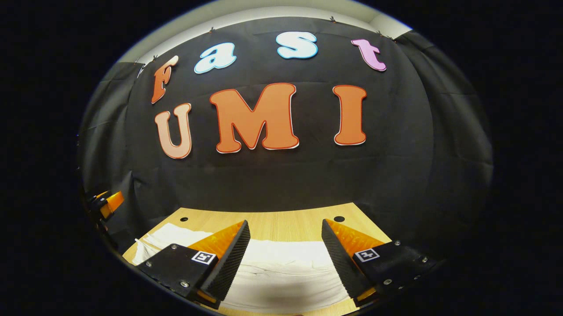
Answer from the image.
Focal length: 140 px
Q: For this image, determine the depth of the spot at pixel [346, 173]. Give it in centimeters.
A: 64.3 centimeters
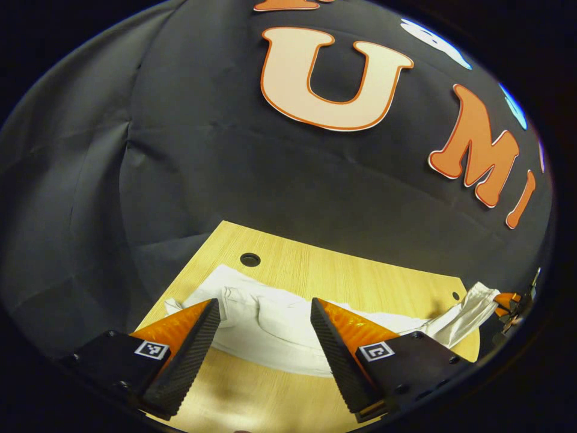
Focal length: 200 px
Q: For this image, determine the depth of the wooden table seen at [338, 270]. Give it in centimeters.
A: 54.4 centimeters
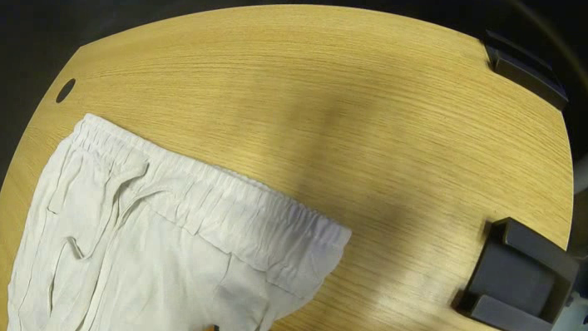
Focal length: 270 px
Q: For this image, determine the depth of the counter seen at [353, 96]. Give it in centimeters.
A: 17.2 centimeters
